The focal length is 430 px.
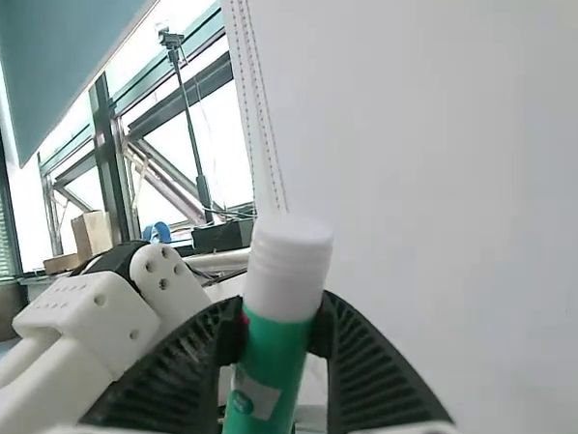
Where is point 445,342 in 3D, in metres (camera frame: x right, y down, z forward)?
(0.187, 0.151, 0.520)

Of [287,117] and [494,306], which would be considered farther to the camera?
[287,117]

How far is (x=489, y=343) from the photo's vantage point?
0.48m

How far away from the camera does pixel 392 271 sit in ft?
1.85

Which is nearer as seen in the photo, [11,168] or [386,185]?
[386,185]

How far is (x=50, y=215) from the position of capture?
229.3cm

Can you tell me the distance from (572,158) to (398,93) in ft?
0.67

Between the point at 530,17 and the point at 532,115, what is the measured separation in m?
0.09

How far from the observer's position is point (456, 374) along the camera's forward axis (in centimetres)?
51.2

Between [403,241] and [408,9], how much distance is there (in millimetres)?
275

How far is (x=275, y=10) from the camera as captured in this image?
65.6 cm

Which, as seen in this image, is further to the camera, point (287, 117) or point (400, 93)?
point (287, 117)

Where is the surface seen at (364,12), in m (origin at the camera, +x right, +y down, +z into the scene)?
(0.096, -0.258, 0.547)

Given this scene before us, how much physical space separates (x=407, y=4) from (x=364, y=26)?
0.203 feet

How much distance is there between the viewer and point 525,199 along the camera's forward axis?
1.422 ft

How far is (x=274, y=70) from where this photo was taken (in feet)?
2.20

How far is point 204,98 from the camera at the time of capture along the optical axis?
1.12m

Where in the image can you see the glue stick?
[274,312]
